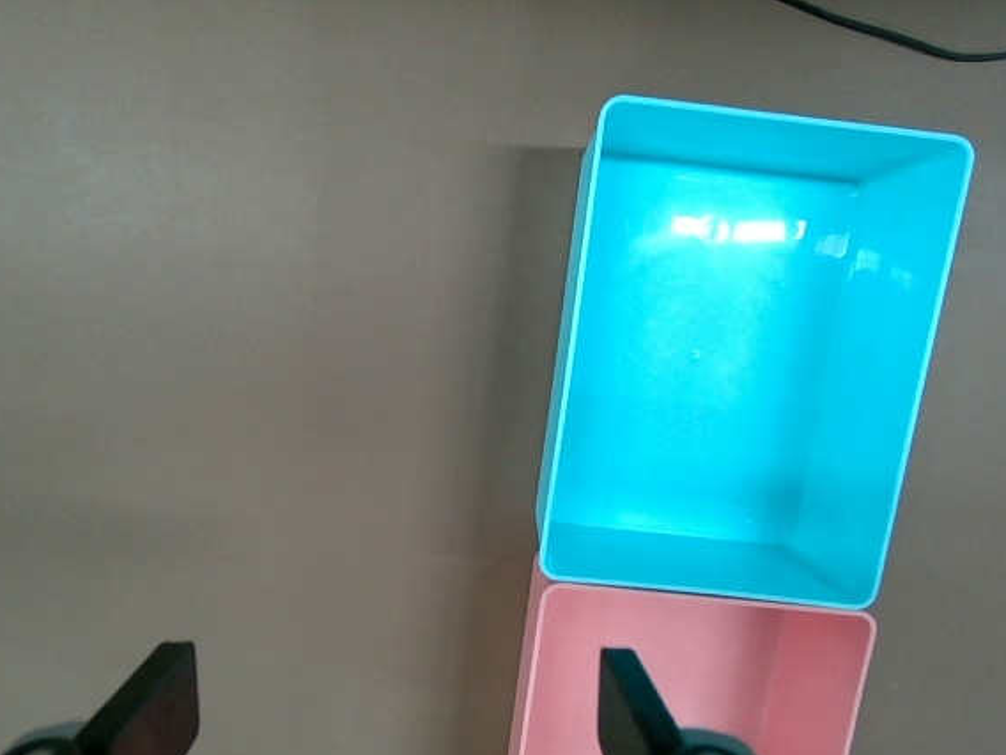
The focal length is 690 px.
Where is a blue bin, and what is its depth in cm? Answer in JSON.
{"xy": [760, 257], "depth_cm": 54.0}
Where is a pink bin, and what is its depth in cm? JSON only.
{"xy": [760, 674], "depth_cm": 59.4}
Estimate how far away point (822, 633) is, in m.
0.54
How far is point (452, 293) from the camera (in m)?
0.54
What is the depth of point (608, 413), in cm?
56.0
